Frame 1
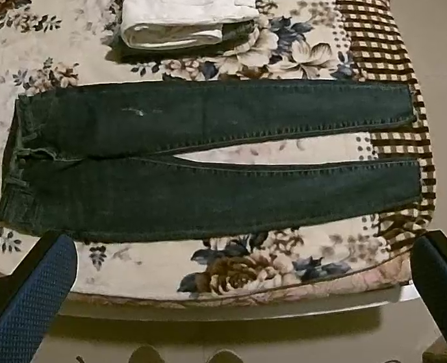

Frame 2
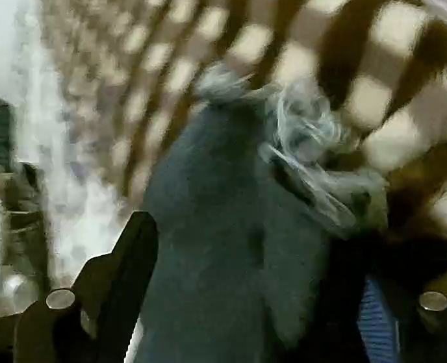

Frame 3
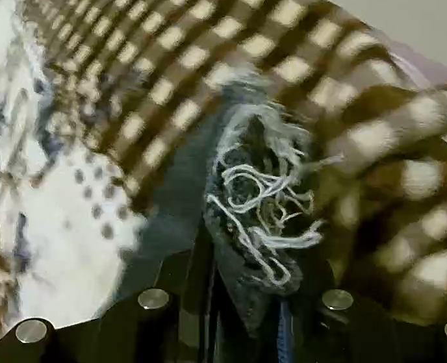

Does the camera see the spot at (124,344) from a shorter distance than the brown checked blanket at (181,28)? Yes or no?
yes
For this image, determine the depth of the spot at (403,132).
approx. 0.122 meters
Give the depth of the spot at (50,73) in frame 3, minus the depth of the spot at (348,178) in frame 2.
0.239 meters
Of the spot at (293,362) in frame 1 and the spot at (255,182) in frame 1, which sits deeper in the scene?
the spot at (293,362) in frame 1
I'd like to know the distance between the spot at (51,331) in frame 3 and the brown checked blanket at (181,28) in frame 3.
approx. 0.194 meters
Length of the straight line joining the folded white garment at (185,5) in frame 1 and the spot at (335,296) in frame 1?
approx. 0.675 meters
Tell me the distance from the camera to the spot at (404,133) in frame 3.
approx. 0.121 meters
